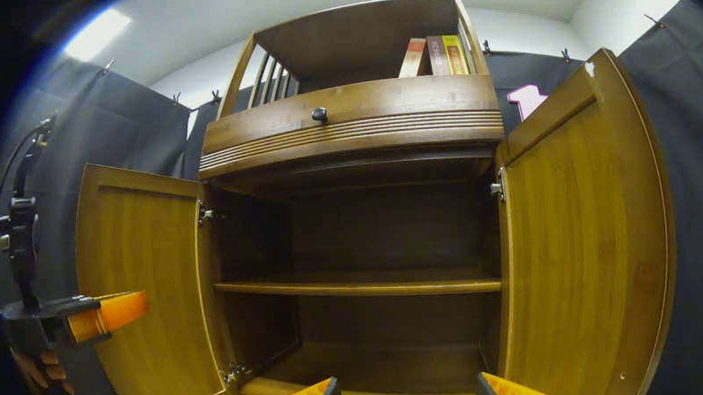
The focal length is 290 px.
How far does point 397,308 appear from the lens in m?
0.728

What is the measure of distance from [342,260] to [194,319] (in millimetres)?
470

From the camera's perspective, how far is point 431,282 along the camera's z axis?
16.13 inches

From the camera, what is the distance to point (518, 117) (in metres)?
0.883

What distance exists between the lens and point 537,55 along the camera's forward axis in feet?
3.074

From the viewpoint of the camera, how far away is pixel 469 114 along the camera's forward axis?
405 millimetres

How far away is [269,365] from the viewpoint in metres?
0.596

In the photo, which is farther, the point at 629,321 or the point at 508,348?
the point at 508,348

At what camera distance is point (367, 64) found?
925mm

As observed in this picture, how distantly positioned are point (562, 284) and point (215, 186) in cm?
61.9

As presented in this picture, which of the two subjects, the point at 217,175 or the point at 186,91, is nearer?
the point at 217,175

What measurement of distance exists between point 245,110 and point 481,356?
0.871 metres

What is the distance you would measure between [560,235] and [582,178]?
70 millimetres

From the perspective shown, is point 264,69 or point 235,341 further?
point 264,69

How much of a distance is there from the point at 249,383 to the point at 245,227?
0.421 metres

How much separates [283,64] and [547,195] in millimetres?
979

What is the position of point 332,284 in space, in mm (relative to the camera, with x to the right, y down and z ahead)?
(-34, 165, 460)

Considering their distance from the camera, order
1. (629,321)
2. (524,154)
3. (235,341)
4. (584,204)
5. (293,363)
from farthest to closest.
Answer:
(293,363) > (235,341) > (524,154) > (584,204) > (629,321)

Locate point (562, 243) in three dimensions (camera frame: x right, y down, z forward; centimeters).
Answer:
(18.4, 3.8, 19.5)

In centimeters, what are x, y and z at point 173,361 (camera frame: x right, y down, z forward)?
(-35.3, 31.2, 36.3)

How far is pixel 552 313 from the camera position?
198 mm

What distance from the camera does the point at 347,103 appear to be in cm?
47.8

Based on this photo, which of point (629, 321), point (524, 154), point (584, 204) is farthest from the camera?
point (524, 154)
